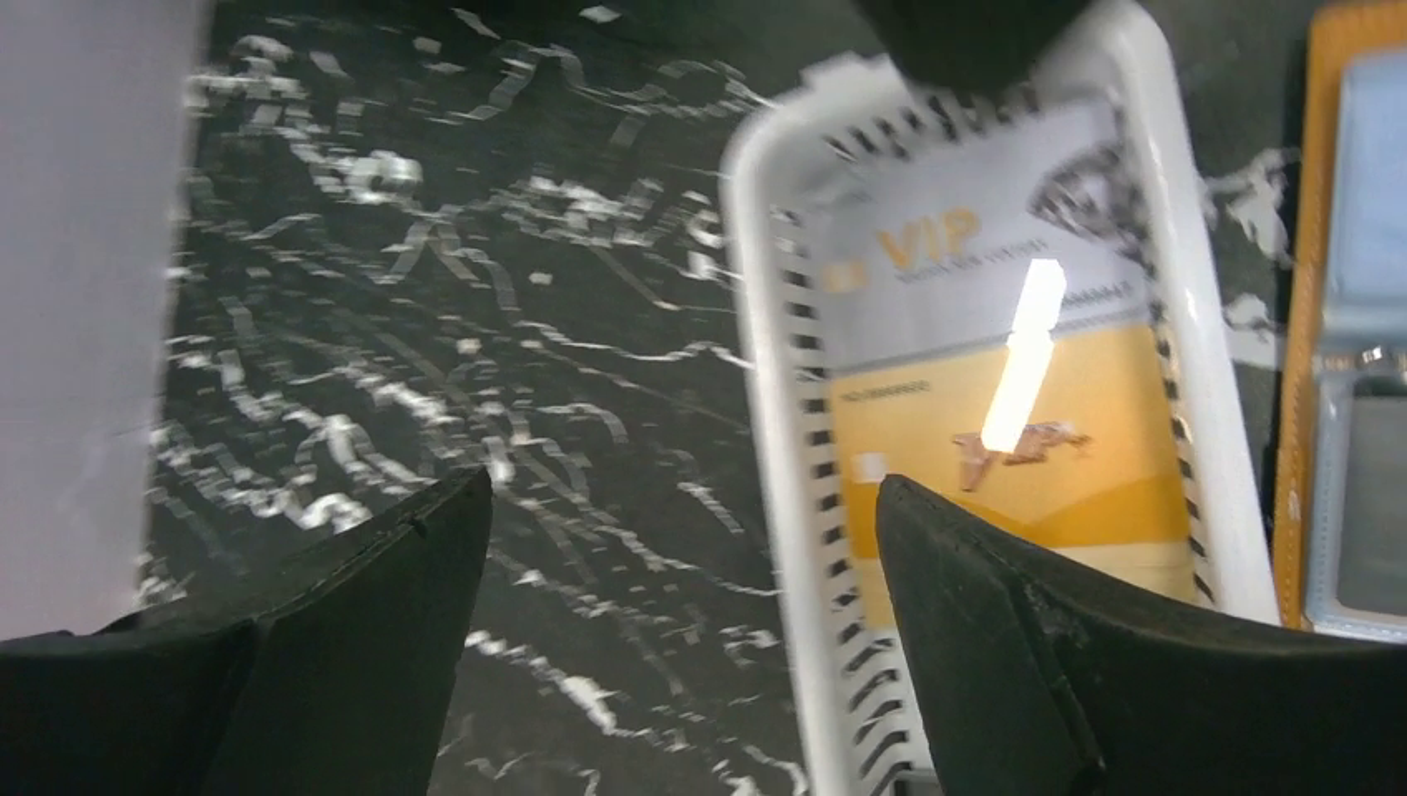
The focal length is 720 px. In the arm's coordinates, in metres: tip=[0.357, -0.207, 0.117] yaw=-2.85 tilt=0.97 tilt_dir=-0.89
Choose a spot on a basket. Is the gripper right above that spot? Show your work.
Basket: pixel (851, 116)
Going straight down, the gripper lands at: (779, 468)
Offset right in the image ≈ 0.019 m
Offset up in the image ≈ 0.095 m
Image right, in the arm's axes = (cos(yaw), sin(yaw)) = (cos(-2.85), sin(-2.85)) = (-0.958, -0.287)
Image up, in the arm's axes = (-sin(yaw), cos(yaw)) = (0.287, -0.958)
Move = offset right × image right + offset up × image up = 0.019 × (-0.958, -0.287) + 0.095 × (0.287, -0.958) = (0.009, -0.096) m
New position = tip + move = (0.357, -0.207) + (0.009, -0.096) = (0.366, -0.303) m
Distance to move = √(0.009² + (-0.096)²) = 0.096 m
Lined up (within 0.02 m)? 0.096 ≥ 0.02, so no
